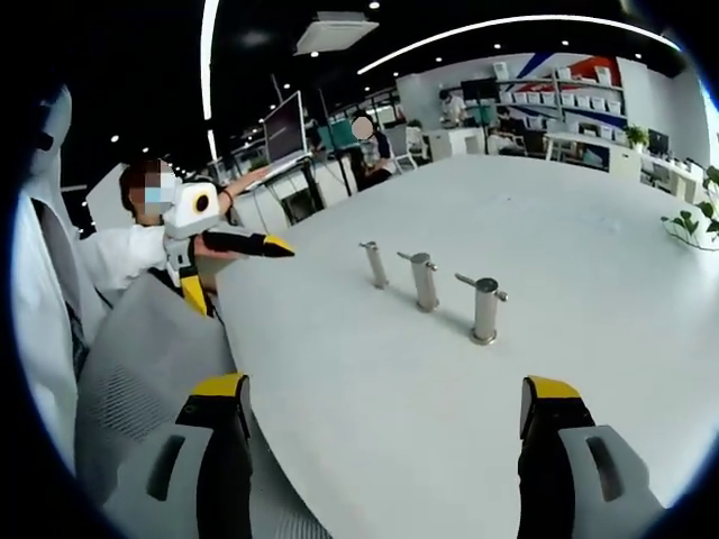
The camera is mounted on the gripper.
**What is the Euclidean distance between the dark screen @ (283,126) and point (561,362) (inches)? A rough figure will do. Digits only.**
40

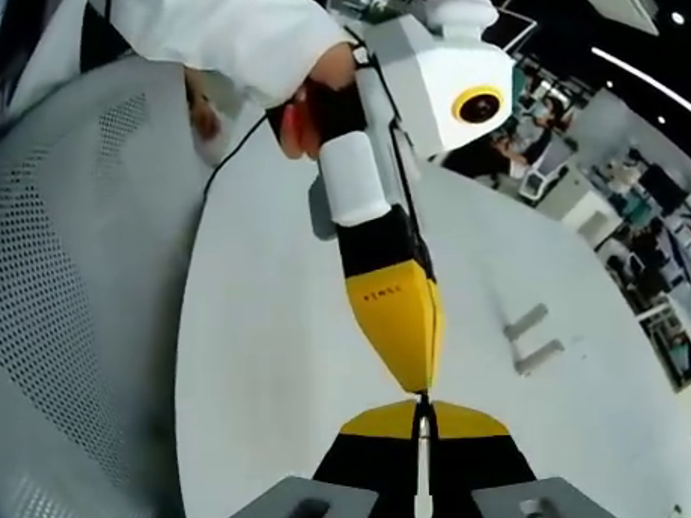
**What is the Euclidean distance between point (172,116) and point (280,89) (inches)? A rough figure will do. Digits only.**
7

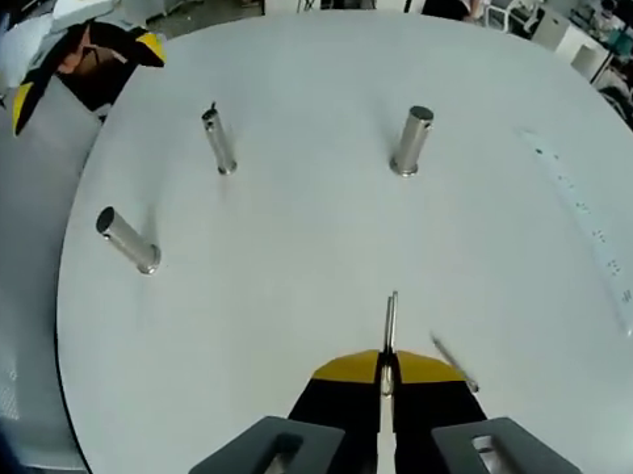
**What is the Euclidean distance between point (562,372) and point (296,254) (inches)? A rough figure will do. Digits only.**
10

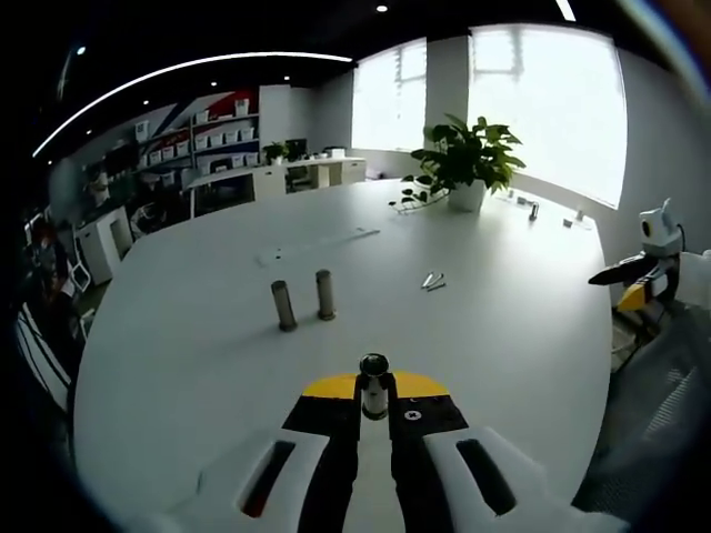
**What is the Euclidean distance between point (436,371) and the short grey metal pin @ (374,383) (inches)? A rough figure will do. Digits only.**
6

